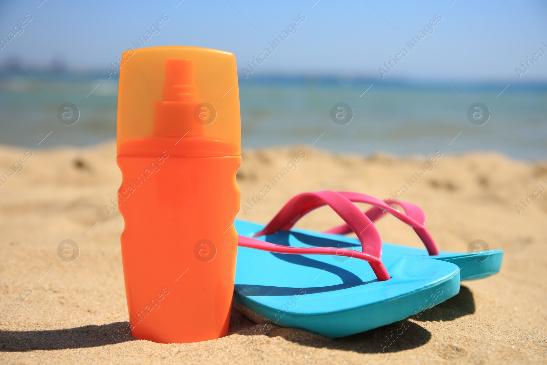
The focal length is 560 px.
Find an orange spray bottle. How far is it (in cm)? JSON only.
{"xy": [178, 191], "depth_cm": 32.2}
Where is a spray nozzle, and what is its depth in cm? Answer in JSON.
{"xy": [177, 101], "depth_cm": 31.4}
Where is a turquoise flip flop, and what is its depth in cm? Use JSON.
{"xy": [332, 273], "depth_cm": 38.3}
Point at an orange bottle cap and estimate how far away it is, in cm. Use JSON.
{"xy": [179, 102], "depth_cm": 31.4}
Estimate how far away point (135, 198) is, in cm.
32.6
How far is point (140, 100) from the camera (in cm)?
31.8
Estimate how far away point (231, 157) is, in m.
0.327
